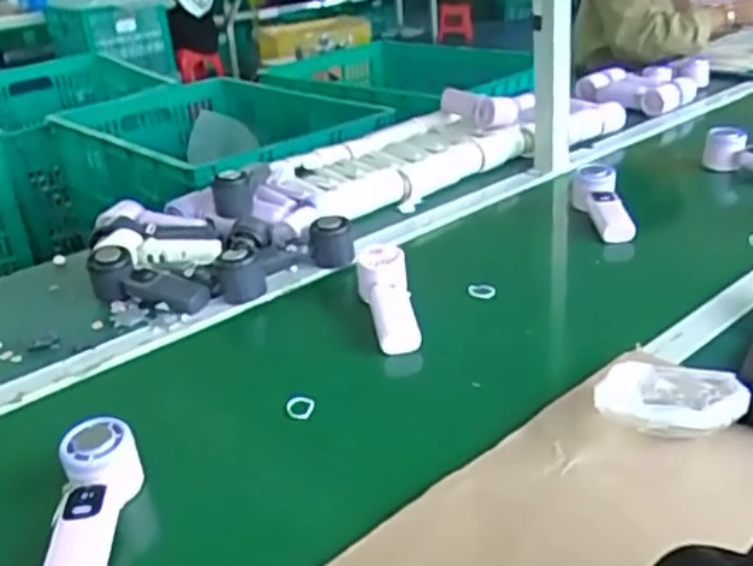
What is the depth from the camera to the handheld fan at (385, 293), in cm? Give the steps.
Edges: (374, 244), (398, 355)
Real size across the line of sight ≈ 12.7 cm
Apparent size = √((398 − 374)² + (355 − 244)²) = 114 px
Focal length ≈ 790 px
Depth = focal length × real size / apparent size = 790 × 12.7 / 114 = 88.0 cm
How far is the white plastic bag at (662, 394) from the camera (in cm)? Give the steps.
Edges: (593, 390), (748, 410)
Real size across the line of sight ≈ 12.8 cm
Apparent size = √((748 − 593)² + (410 − 390)²) = 156 px
Depth = focal length × real size / apparent size = 790 × 12.8 / 156 = 64.8 cm
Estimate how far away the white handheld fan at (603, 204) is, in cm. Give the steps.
Edges: (586, 165), (614, 244)
Real size across the line of sight ≈ 11.7 cm
Apparent size = √((614 − 586)² + (244 − 165)²) = 84 px
Depth = focal length × real size / apparent size = 790 × 11.7 / 84 = 110.0 cm
